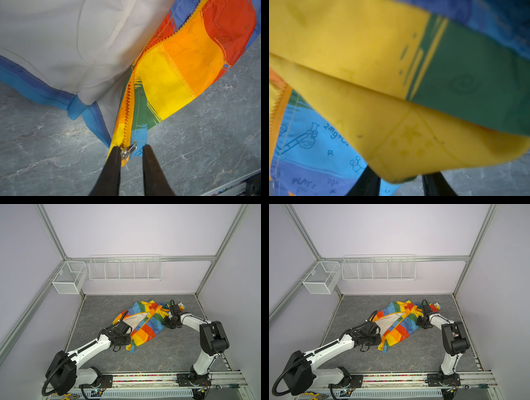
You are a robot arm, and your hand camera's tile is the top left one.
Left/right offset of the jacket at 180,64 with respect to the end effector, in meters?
0.075 right
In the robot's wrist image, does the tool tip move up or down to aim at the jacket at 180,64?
up
